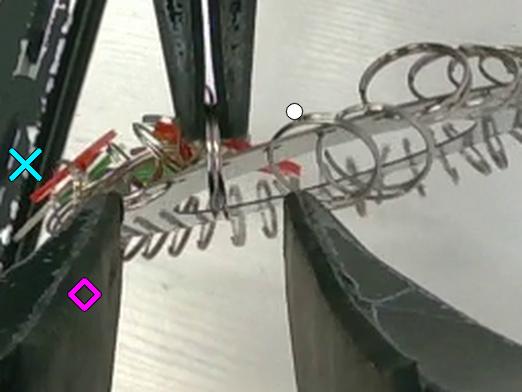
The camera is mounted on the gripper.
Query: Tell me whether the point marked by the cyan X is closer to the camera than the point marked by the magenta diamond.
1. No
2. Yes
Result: 1.
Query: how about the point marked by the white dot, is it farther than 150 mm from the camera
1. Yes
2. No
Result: 1.
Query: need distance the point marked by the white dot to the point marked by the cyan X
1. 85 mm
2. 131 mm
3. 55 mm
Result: 2.
